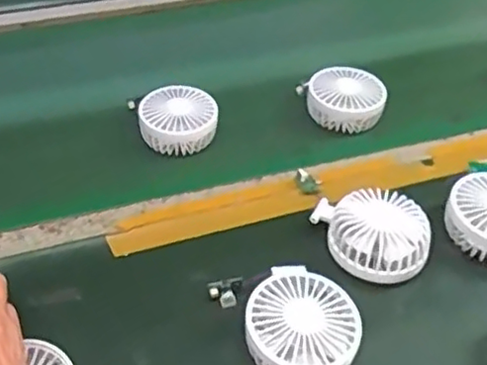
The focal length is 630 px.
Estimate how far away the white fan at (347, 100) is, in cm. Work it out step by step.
Edges: (296, 92), (387, 92)
Physical size: about 11.1 cm
Apparent size = 387 - 296 = 91 px
Depth = focal length * physical size / apparent size = 630 * 11.1 / 91 = 76.8 cm
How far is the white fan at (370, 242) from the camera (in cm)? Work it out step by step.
Edges: (309, 220), (429, 221)
Physical size: about 11.1 cm
Apparent size = sqrt((429 - 309)^2 + (221 - 220)^2) = 120 px
Depth = focal length * physical size / apparent size = 630 * 11.1 / 120 = 58.3 cm
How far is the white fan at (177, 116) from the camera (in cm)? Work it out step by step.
Edges: (137, 119), (218, 119)
Physical size: about 9.4 cm
Apparent size = 218 - 137 = 81 px
Depth = focal length * physical size / apparent size = 630 * 9.4 / 81 = 73.1 cm
